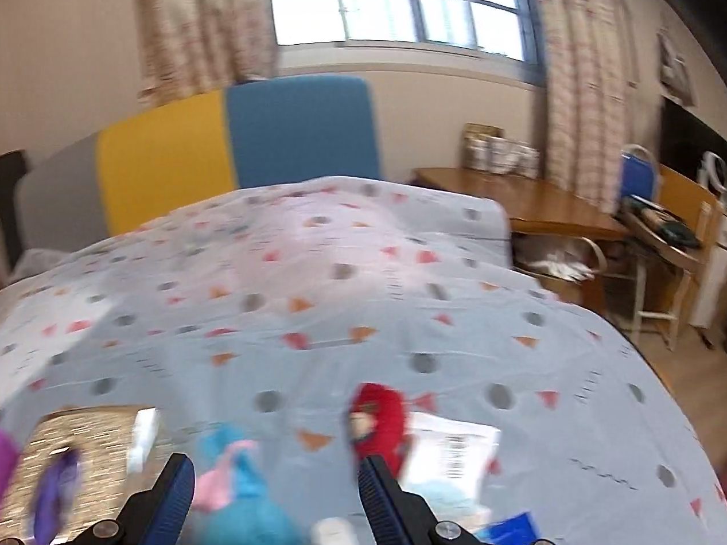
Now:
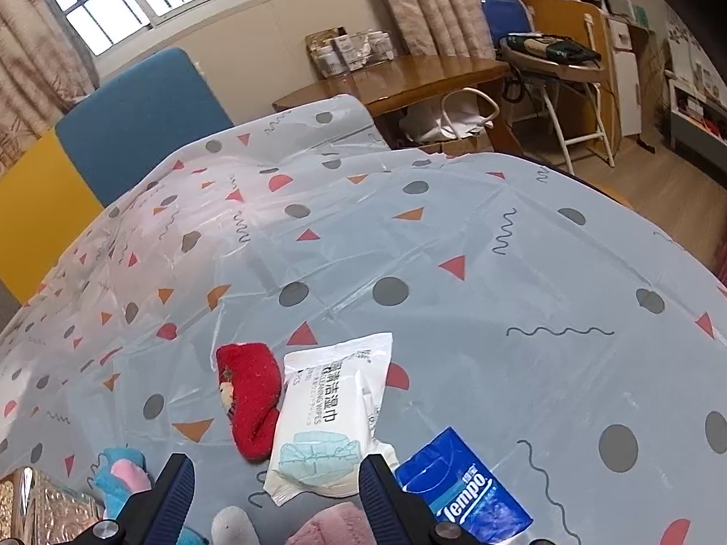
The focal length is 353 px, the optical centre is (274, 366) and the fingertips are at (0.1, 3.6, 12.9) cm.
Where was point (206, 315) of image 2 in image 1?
[345, 345]
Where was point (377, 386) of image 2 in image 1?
[484, 465]
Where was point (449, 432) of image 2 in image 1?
[526, 515]
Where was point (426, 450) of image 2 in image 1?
[510, 522]
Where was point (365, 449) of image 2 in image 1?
[475, 507]
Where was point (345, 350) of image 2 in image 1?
[462, 428]
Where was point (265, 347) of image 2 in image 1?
[403, 399]
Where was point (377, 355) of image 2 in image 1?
[489, 442]
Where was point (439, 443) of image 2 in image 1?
[518, 520]
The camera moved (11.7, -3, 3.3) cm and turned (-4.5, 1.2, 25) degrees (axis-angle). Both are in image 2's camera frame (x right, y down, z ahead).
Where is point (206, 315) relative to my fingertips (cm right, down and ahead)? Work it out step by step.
Match in image 1: (345, 345)
Lens distortion: small
Without the rotation = (345, 345) rotated by (4.5, -1.2, -25) degrees = (317, 291)
Disparity in x = 317 - 206 = 111 px
Pixels from centre = 317 - 274 = 43 px
Depth = (focal length × move right - pixels from centre × move ahead) / disparity = (353 × 11.7 - 43 × 3.3) / 111 = (4130.1 - 141.9) / 111 = 3988.2 / 111 = 35.9 cm
Right of the camera ≈ -7.1 cm
Down from the camera ≈ -5.2 cm
From the fingertips = (right, down, depth) - fingertips = (-7.1, -5.2, 35.9) - (0.1, 3.6, 12.9) = (-7.2, -8.8, 23.0) cm
Is that point where the fingertips would close? no
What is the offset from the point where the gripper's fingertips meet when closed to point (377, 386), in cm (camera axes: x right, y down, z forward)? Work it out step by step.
Match in image 1: (484, 465)
Lens distortion: too large to triangulate
Estimated depth ≈ 22.2 cm
Right of the camera = (x - centre x) × depth / focal length = (377 - 274) × 22.2 / 353 = 6.5 cm
Down from the camera = (y - centre y) × depth / focal length = (386 - 366) × 22.2 / 353 = 1.3 cm
From the fingertips = (right, down, depth) - fingertips = (6.5, 1.3, 22.2) - (0.1, 3.6, 12.9) = (6.4, -2.3, 9.3) cm
Is that point where the fingertips would close? no
